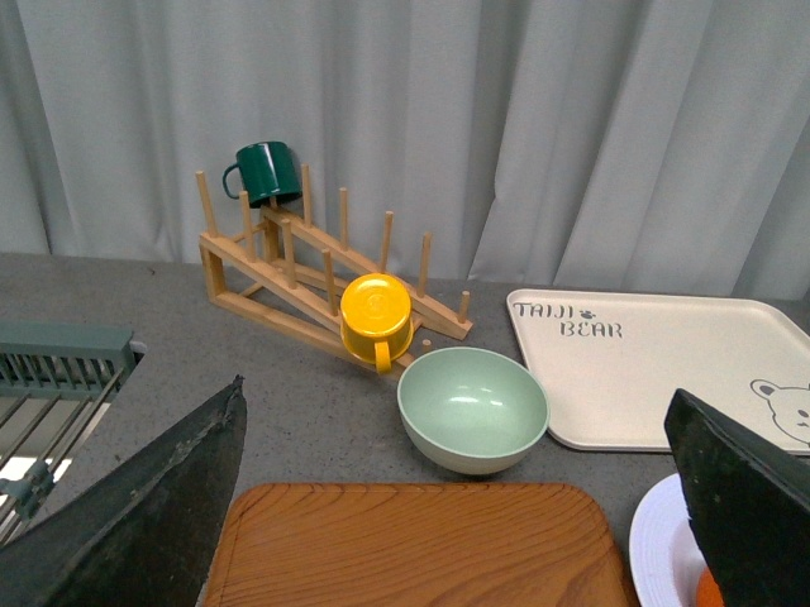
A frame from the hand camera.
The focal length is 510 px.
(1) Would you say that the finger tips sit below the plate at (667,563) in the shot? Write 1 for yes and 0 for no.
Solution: 0.
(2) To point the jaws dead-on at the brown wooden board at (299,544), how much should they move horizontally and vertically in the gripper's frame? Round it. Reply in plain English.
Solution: The in-plane displacement from the gripper axis to the brown wooden board at (299,544) amounts to 0.09m left and 0.27m down.
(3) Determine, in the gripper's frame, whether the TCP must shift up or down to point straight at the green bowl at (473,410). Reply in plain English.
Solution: To aim directly at the green bowl at (473,410), the end effector must shift, in its own frame, down.
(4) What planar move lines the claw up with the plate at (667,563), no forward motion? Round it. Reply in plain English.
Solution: Lining up the fingers on the plate at (667,563) means moving them 0.18m right and 0.27m down.
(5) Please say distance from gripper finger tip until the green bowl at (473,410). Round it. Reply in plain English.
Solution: The gap between the jaw tips and the green bowl at (473,410) is about 0.41m.
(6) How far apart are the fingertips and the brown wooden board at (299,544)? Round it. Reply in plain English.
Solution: Measured at the fingertips, my distance to the brown wooden board at (299,544) is 0.32m.
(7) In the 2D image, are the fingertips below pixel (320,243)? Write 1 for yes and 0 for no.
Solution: 1.
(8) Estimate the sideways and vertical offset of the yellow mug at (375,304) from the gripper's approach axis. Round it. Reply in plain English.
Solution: Aligning the claw with the yellow mug at (375,304) in gripper coordinates takes 0.04m left and 0.17m down.
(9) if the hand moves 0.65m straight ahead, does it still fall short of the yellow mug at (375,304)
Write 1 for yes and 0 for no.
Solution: 0
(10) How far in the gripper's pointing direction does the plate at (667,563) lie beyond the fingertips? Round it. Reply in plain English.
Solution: The plate at (667,563) lies ahead of the gripper tips, along the gripper axis, by 0.14m.
